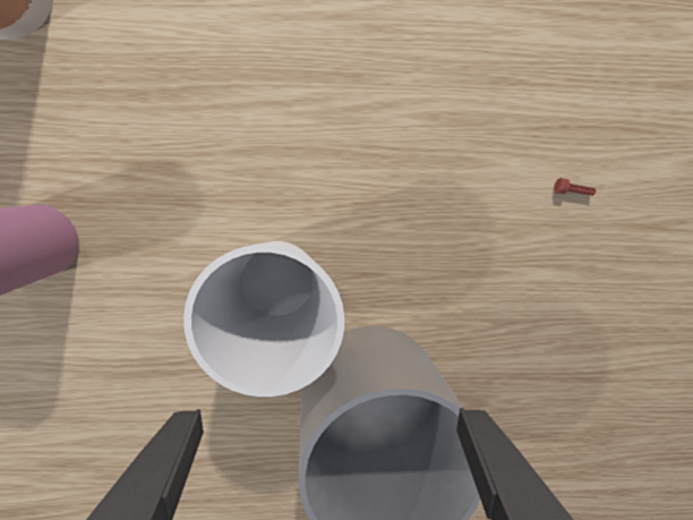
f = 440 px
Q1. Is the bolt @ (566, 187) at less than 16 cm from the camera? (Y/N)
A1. N

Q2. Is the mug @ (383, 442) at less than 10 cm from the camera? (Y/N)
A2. N

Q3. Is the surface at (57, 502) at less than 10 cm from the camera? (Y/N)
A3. N

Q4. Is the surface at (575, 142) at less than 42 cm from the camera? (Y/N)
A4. Y

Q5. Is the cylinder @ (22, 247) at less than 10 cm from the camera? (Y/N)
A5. N

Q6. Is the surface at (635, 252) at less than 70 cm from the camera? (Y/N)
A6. Y

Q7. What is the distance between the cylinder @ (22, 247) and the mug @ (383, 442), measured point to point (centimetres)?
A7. 23.2

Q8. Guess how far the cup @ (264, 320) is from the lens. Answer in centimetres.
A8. 25.8

